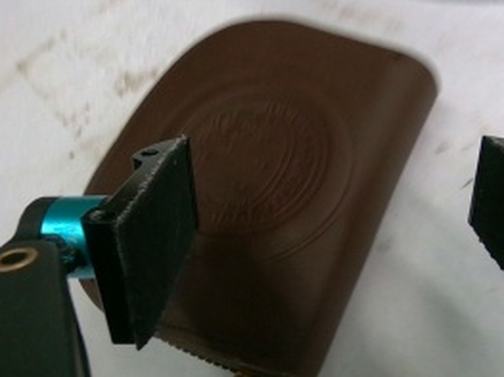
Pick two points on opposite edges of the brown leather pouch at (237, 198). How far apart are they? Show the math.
Physical span ~ 10.4 cm
Edges: (175, 344), (310, 27)
Span in pixels = sqrt((310 - 175)**2 + (344 - 27)**2) = 345 px
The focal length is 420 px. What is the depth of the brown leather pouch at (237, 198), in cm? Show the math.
Depth = focal length * physical span / span in pixels = 420 * 10.4 / 345 = 12.7 cm
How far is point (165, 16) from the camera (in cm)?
20.6
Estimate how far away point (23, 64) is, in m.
0.214
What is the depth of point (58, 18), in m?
0.228
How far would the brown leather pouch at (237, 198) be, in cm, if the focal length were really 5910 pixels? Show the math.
Depth = focal length * physical span / span in pixels = 5910 * 10.4 / 345 = 178.2 cm
